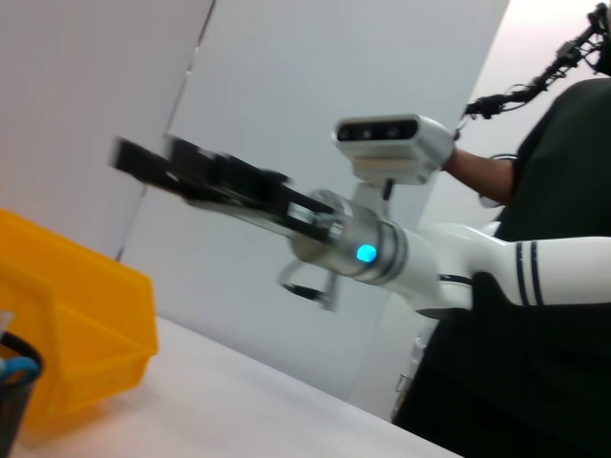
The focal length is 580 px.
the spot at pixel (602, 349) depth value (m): 0.845
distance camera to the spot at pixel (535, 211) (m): 0.970
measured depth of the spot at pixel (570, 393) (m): 0.864
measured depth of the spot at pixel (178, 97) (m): 0.867
